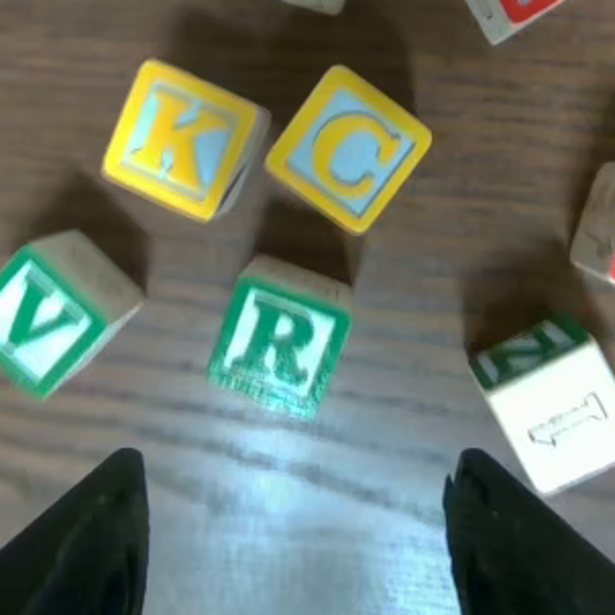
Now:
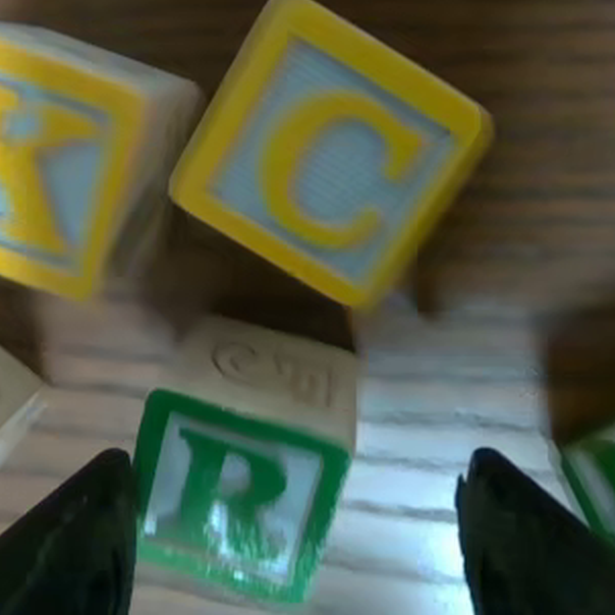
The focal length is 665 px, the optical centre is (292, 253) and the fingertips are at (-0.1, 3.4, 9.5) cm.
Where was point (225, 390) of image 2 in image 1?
[281, 280]
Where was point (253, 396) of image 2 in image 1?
[298, 284]
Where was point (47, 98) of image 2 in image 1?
[203, 107]
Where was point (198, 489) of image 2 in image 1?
[260, 338]
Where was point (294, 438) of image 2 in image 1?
[320, 307]
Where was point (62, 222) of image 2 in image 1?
[200, 175]
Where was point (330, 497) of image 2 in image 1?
[338, 345]
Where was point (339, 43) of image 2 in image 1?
[361, 91]
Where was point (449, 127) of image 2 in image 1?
[413, 138]
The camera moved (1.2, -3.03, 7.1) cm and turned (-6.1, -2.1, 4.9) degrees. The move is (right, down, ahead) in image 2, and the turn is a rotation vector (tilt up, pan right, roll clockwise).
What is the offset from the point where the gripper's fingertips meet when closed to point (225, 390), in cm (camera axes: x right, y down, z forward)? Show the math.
Match in image 1: (281, 280)
Lens distortion: small
With the camera's turn undone = (281, 280) rotated by (6.1, 2.1, -4.9) degrees = (305, 209)
Parallax in y = 209 - 390 = -181 px
Pixels from centre = 209 - 253 = -44 px
Depth = (focal length * move down - pixels from centre * move ahead) / parallax = (665 * (-3.03) - (-44) * 7.1) / (-181) = (-2014.95 - (-312.4)) / (-181) = -1702.55 / (-181) = 9.4 cm
Right of the camera = (x - centre x) * depth / focal length = (225 - 292) * 9.4 / 665 = -0.9 cm
Down from the camera = (y - centre y) * depth / focal length = (390 - 253) * 9.4 / 665 = 1.9 cm
From the fingertips = (right, down, depth) - fingertips = (-0.9, 1.9, 9.4) - (-0.1, 3.4, 9.5) = (-0.8, -1.5, -0.1) cm
Between the fingers? maybe
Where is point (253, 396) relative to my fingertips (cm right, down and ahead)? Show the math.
Match in image 1: (298, 284)
Lens distortion: small
With the camera's turn undone = (298, 284) rotated by (6.1, 2.1, -4.9) degrees = (322, 212)
Parallax in y = 212 - 396 = -184 px
Pixels from centre = 212 - 253 = -41 px
Depth = (focal length * move down - pixels from centre * move ahead) / parallax = (665 * (-3.03) - (-41) * 7.1) / (-184) = (-2014.95 - (-291.1)) / (-184) = -1723.85 / (-184) = 9.4 cm
Right of the camera = (x - centre x) * depth / focal length = (253 - 292) * 9.4 / 665 = -0.6 cm
Down from the camera = (y - centre y) * depth / focal length = (396 - 253) * 9.4 / 665 = 2.0 cm
From the fingertips = (right, down, depth) - fingertips = (-0.6, 2.0, 9.4) - (-0.1, 3.4, 9.5) = (-0.5, -1.4, -0.1) cm
Between the fingers? maybe
